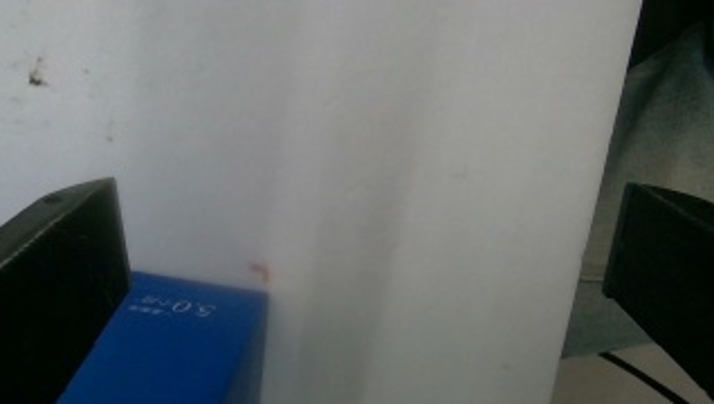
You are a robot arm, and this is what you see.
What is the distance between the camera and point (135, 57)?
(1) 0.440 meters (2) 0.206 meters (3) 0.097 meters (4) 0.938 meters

2

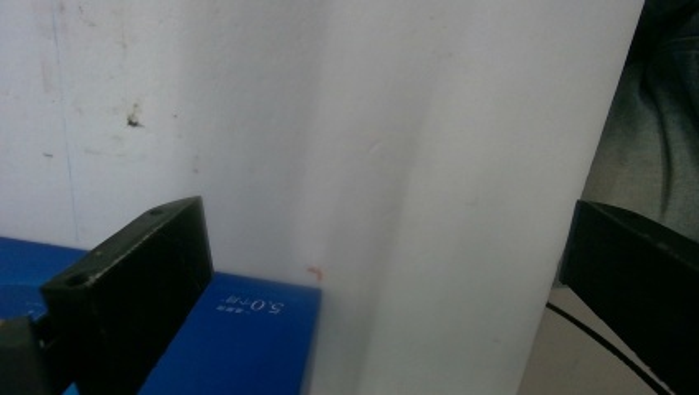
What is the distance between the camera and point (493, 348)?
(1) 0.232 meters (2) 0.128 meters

1

